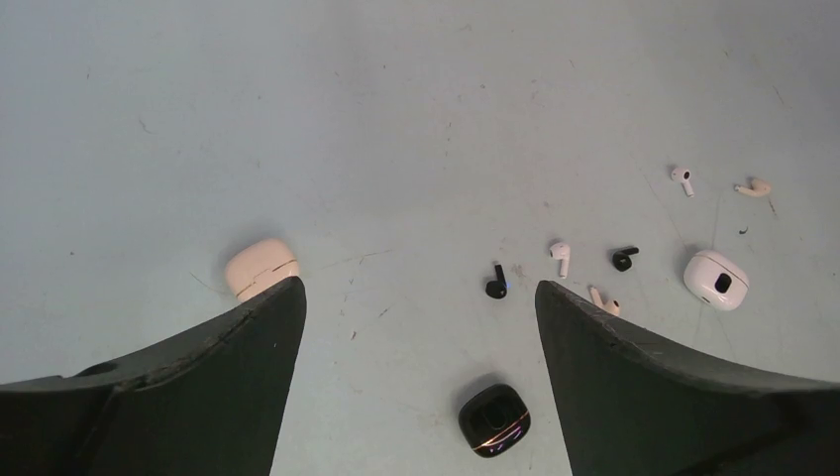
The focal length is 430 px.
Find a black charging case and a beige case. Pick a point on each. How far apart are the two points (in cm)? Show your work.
Black charging case: at (493, 419), depth ≈ 32.1 cm
Beige case: at (261, 268), depth ≈ 33.6 cm
Offset across the image ≈ 21.4 cm
Depth offset = 33.6 - 32.1 = 1.5 cm
Total distance = sqrt(offset across the image^2 + depth offset^2) = sqrt(21.4^2 + 1.5^2) = 21.5 cm
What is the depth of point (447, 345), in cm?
35.4
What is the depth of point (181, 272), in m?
0.345
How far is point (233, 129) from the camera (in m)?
0.384
